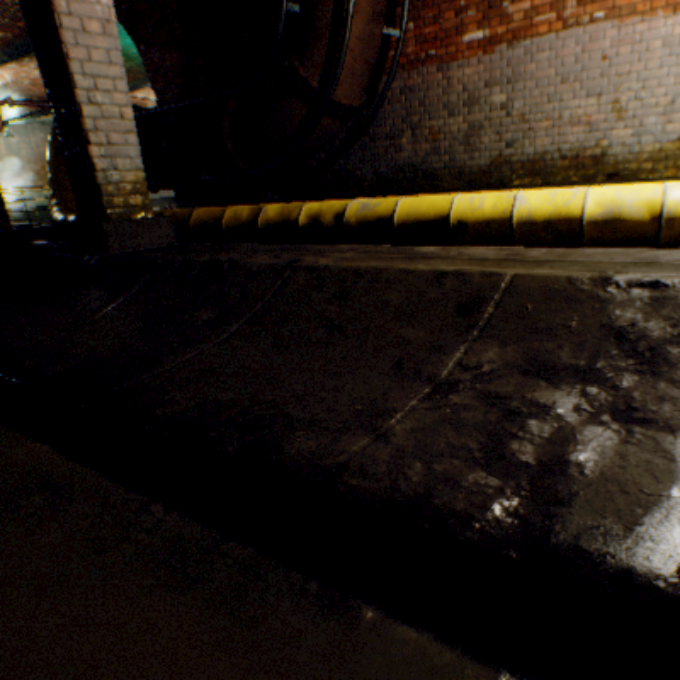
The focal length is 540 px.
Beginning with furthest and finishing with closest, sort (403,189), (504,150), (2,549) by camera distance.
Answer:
(403,189) > (504,150) > (2,549)

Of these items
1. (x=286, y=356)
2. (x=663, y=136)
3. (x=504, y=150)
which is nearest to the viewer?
(x=286, y=356)

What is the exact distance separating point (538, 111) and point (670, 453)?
264 inches

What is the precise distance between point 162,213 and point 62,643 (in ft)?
18.6

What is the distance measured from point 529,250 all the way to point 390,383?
1.37 m

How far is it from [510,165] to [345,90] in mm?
2363

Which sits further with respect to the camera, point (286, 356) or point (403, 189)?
point (403, 189)

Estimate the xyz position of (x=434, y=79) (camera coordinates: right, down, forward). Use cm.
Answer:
(133, -350, 783)

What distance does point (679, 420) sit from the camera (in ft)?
4.60

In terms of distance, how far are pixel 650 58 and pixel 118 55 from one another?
5.35 metres

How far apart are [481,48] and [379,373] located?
263 inches

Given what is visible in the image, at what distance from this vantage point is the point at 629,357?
1666 mm

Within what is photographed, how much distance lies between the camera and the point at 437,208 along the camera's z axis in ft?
14.2

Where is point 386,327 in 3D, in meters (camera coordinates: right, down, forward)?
(0.21, -0.04, 2.31)

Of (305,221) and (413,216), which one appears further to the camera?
(305,221)

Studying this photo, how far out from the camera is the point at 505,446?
146cm

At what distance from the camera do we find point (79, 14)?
4387 mm

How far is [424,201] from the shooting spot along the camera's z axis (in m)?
4.44

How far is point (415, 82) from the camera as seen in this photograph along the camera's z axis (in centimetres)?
803

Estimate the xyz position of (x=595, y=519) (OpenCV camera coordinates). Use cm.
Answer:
(57, 40, 112)

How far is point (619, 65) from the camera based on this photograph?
20.6 ft

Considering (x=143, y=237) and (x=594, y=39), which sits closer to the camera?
(x=143, y=237)

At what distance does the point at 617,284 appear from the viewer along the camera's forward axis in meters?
1.93
